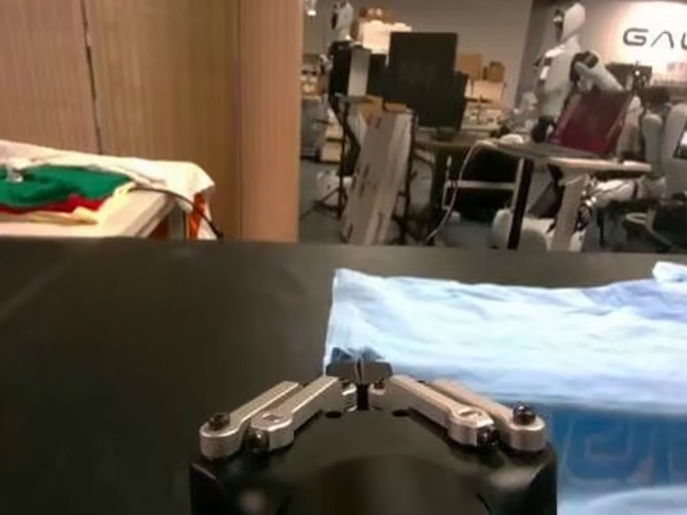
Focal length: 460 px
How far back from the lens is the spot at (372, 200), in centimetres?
About 266 centimetres from the camera.
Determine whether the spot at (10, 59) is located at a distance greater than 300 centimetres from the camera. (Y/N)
N
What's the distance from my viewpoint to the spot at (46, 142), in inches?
It's about 63 inches away.
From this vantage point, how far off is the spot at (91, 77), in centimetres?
Roughly 146 centimetres.
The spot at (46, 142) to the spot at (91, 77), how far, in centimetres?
Roughly 33 centimetres in a straight line.
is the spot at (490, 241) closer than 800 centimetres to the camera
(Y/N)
Y
